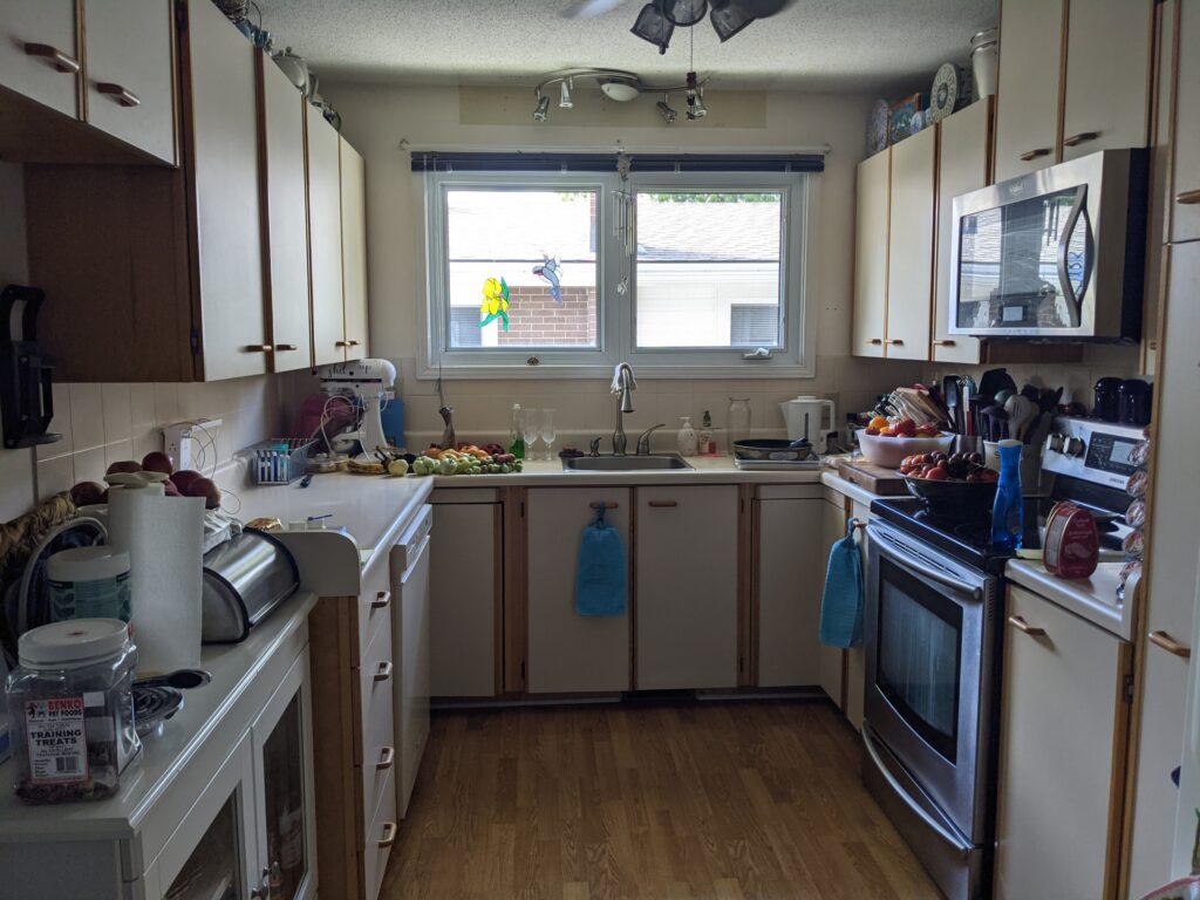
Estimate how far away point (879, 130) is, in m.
3.805
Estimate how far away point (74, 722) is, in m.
1.079
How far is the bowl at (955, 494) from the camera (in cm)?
262.5
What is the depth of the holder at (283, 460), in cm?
328.1
